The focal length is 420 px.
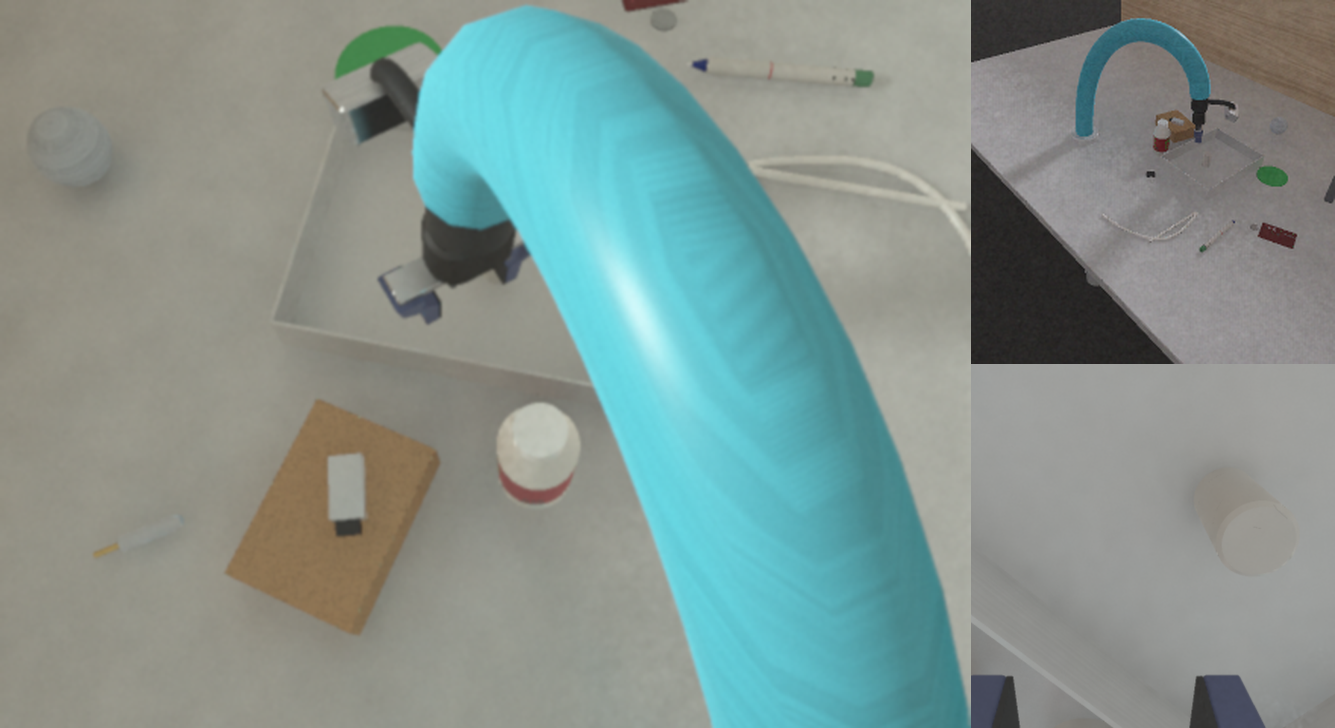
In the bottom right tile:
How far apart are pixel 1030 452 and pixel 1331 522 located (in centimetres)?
11.5

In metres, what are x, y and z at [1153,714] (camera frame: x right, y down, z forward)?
(0.000, 0.071, 0.178)

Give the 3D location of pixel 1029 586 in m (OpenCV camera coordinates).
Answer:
(-0.051, 0.017, 0.170)

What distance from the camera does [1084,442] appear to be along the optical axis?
0.488 ft

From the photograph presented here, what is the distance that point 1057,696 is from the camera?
0.644 feet

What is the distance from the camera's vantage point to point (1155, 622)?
0.180m

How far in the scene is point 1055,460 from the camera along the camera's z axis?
0.151 meters

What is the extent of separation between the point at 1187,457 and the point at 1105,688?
9.4 cm

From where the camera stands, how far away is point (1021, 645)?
0.142 meters

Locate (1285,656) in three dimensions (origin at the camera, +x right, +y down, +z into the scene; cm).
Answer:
(5.7, 4.8, 19.0)

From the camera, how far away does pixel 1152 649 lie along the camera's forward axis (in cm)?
18.5

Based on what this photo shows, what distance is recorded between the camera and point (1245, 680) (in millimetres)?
194

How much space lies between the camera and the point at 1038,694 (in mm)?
195

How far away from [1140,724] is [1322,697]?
88 millimetres

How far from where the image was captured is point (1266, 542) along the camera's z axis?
12.0cm
